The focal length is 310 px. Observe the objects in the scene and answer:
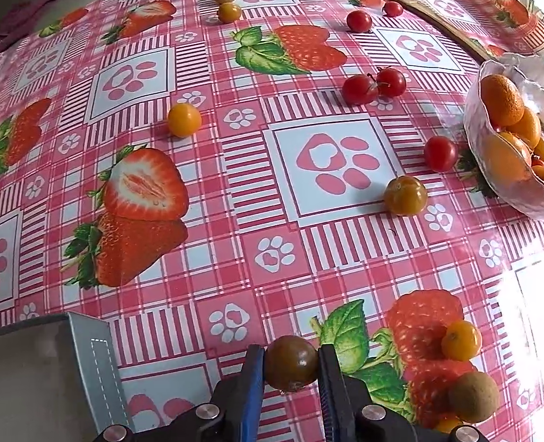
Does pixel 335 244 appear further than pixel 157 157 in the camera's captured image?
No

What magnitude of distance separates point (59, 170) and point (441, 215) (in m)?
0.25

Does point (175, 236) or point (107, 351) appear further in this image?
point (175, 236)

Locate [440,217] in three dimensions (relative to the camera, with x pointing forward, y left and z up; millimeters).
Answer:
(162, -99, 6)

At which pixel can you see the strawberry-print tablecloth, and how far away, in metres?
(239, 214), 0.162 metres

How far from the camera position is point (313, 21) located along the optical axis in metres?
0.25

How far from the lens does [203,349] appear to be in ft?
0.44

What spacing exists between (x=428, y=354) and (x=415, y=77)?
0.21 m

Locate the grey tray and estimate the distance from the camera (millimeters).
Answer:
(90,363), 103 millimeters

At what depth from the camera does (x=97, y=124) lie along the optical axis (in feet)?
0.64

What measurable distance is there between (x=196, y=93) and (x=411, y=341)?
0.680 feet

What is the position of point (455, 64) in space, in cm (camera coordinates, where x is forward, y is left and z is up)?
(23.1, -17.1, 16.1)

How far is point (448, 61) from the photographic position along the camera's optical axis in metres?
0.23

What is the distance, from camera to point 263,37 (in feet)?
0.76

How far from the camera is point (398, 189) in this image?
14.9 cm

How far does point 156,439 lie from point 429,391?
13.0cm

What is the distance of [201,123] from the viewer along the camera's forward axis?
0.19 metres

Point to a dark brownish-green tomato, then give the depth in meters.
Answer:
(292, 363), 0.104 meters

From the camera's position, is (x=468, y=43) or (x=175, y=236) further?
(x=468, y=43)

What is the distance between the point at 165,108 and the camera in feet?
0.64
